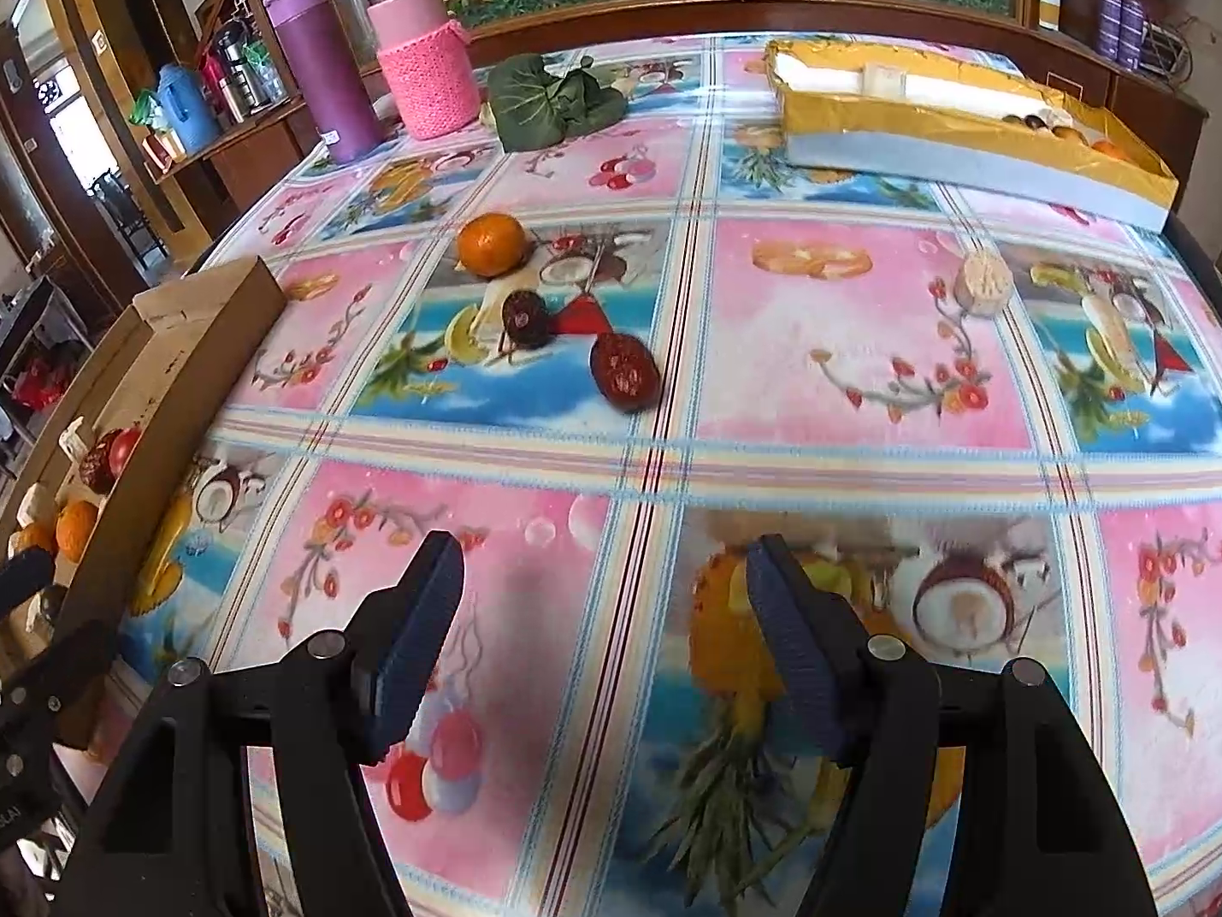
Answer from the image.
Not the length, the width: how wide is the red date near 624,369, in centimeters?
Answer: 2.1 cm.
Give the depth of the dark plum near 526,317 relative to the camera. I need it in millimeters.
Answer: 202 mm.
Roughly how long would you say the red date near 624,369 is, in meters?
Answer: 0.031 m.
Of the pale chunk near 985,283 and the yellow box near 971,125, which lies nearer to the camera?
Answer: The pale chunk.
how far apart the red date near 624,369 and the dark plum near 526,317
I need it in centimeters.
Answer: 5.2 cm.
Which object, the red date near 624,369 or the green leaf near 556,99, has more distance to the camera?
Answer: The green leaf.
